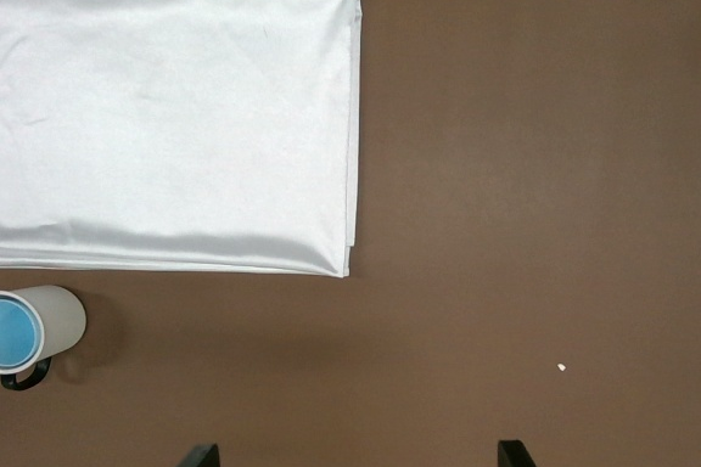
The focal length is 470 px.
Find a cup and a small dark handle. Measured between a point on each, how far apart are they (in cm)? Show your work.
Cup: pixel (41, 318), depth ≈ 52.4 cm
Small dark handle: pixel (41, 369), depth ≈ 56.1 cm
Gap in the image plane ≈ 7.0 cm
Depth gap = 56.1 - 52.4 = 3.7 cm
Distance = √(gap in the image plane² + depth gap²) = √(7.0² + 3.7²) = 7.9 cm
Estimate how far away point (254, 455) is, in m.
0.627
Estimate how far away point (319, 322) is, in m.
0.607
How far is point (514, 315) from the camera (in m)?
0.606
